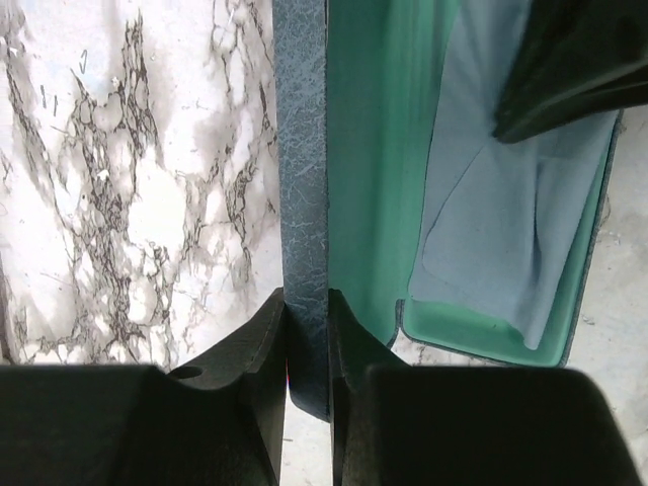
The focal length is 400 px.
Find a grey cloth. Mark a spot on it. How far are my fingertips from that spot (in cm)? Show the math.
Where the fingertips would meet: pixel (309, 298), depth ≈ 14.9 cm
Grey cloth: pixel (504, 205), depth ≈ 15.8 cm
Ahead = object depth - fingertip depth = 15.8 - 14.9 = 0.9 cm
Right of the fingertips ≈ 7.8 cm
Down from the fingertips ≈ -3.6 cm
Distance = √(ahead² + right² + down²) = √(0.9² + 7.8² + (-3.6)²) = 8.6 cm
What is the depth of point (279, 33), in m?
0.098
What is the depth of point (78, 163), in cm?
24.0
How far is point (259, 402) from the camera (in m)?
0.072
